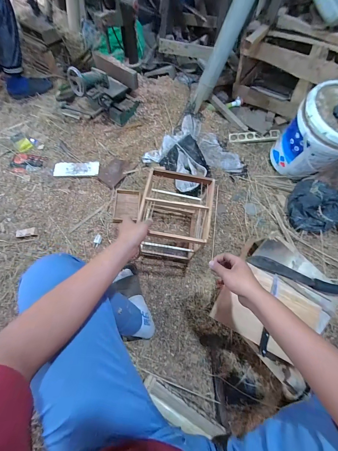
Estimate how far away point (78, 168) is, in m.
1.087
